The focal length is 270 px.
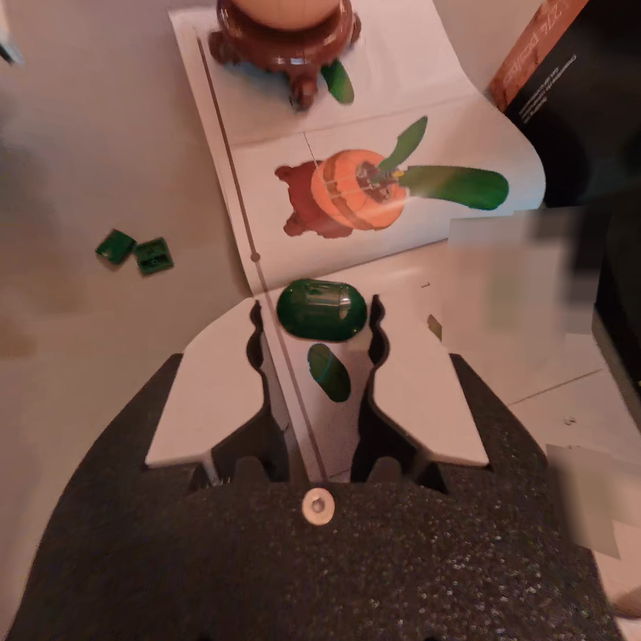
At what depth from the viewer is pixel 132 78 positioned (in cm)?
16.5

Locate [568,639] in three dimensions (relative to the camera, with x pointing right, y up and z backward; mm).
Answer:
(33, -43, -36)

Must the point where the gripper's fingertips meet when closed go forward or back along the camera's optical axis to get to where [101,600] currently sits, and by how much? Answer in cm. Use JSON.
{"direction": "back", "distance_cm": 10.4}

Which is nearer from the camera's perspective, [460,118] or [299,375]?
[299,375]

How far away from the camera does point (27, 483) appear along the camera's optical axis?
122 millimetres

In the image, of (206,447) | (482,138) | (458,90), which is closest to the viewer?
(206,447)

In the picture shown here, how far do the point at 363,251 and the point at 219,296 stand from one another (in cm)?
8.2

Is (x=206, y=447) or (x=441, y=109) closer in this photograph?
(x=206, y=447)

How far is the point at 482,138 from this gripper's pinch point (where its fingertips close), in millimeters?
138

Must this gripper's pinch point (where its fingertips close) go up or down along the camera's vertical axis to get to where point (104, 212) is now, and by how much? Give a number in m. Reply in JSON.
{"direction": "up", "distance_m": 0.049}

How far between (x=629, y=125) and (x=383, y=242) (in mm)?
120

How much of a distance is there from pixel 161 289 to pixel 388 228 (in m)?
0.125

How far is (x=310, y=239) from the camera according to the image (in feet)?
0.460

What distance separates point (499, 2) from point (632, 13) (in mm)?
136

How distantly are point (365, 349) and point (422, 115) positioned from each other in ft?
0.505

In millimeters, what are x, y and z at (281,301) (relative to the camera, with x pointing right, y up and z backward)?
(-20, 10, -141)

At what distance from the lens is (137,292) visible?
0.142 metres

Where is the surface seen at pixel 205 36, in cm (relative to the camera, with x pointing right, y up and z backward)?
(-7.4, 18.3, -17.4)

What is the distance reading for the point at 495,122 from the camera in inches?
6.41

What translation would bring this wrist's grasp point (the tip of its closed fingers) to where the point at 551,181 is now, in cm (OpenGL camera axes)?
(14.2, 7.4, -2.0)

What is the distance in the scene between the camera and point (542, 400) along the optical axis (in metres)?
0.145

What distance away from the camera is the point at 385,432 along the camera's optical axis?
0.224 ft

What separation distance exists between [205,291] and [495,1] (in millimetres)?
298

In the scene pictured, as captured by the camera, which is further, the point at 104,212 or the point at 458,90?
the point at 458,90

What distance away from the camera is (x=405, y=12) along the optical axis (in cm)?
19.1

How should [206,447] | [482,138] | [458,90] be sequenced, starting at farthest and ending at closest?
1. [458,90]
2. [482,138]
3. [206,447]

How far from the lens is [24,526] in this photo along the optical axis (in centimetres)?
11.8
